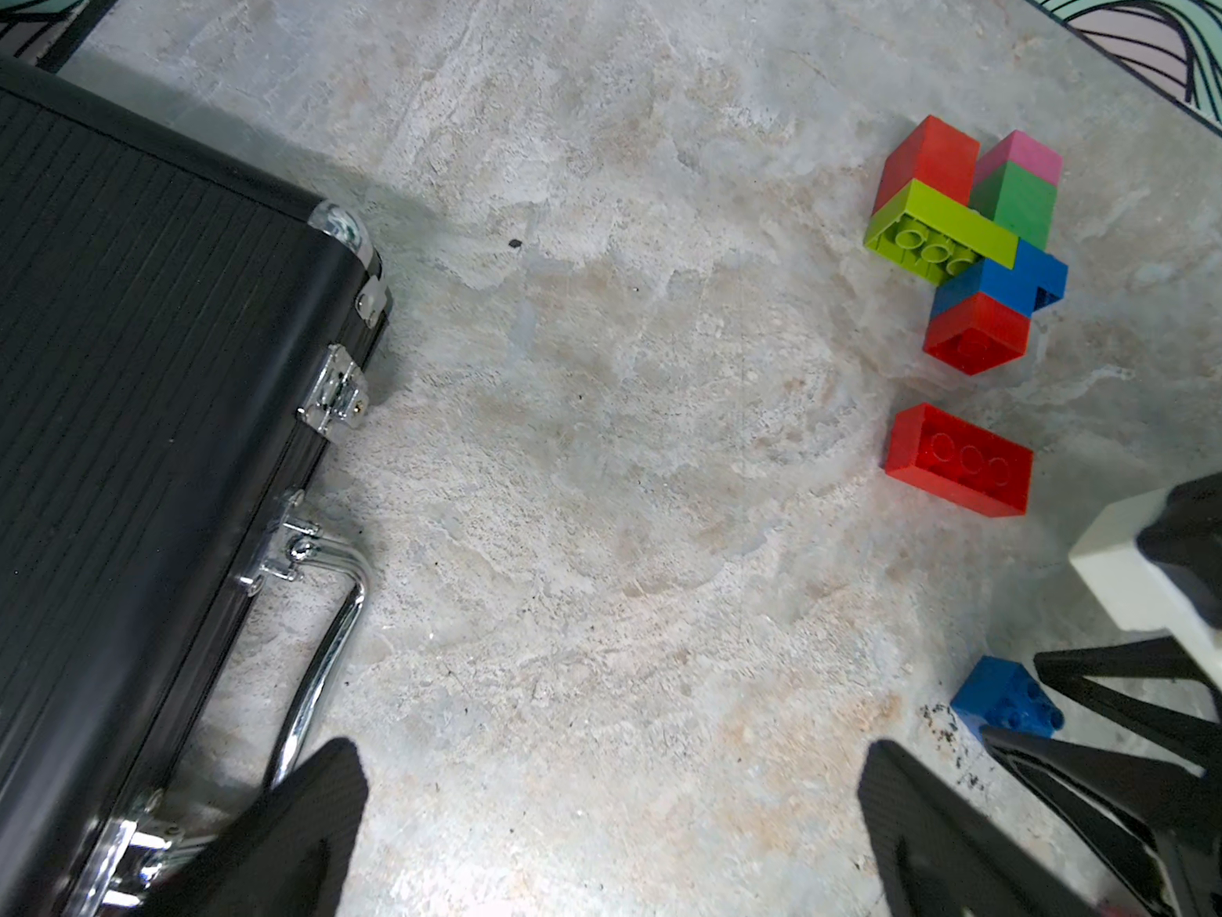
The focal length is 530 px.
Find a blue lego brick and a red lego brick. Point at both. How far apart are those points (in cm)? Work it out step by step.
Blue lego brick: at (999, 699), depth ≈ 24.0 cm
Red lego brick: at (946, 454), depth ≈ 25.5 cm
Offset in the image plane ≈ 10.5 cm
Depth offset = 25.5 - 24.0 = 1.5 cm
Total distance = √(offset in the image plane² + depth offset²) = √(10.5² + 1.5²) = 10.6 cm
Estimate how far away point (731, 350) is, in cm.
26.5
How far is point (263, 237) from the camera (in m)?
0.165
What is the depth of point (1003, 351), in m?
0.265
